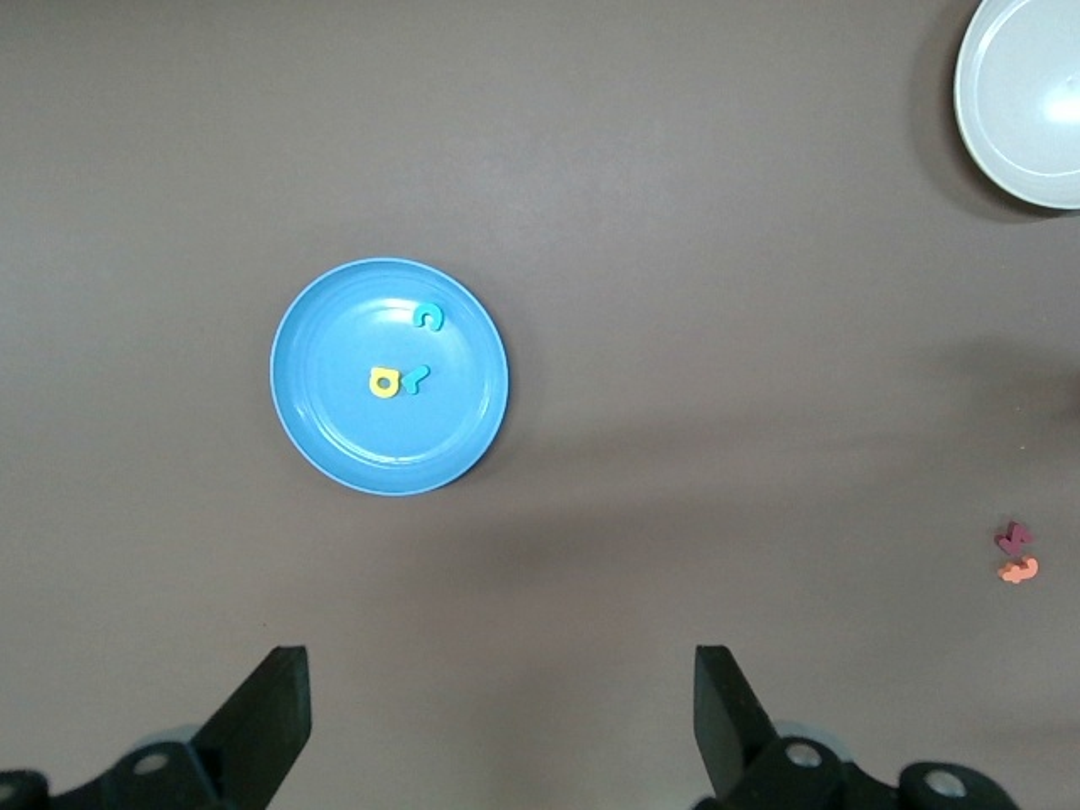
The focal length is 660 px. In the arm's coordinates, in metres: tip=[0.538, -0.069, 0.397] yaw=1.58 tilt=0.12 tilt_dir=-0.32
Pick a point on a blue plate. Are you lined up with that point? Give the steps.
Blue plate: at (388, 358)
Where the gripper would land: (551, 390)
Gap right in the picture ≈ -0.137 m
Gap up in the picture ≈ 0.030 m
Picture right, in the arm's axes = (cos(yaw), sin(yaw)) = (cos(1.58), sin(1.58)) = (-0.009, 1.000)
Picture up, in the arm's axes = (-sin(yaw), cos(yaw)) = (-1.000, -0.009)
Move = gap right · picture right + gap up · picture up = -0.137 · (-0.009, 1.000) + 0.030 · (-1.000, -0.009) = (-0.029, -0.137) m
New position = tip + move = (0.538, -0.069) + (-0.029, -0.137) = (0.509, -0.206) m
Distance to move = √((-0.029)² + (-0.137)²) = 0.140 m
Lined up (within 0.02 m)? 0.140 ≥ 0.02, so no
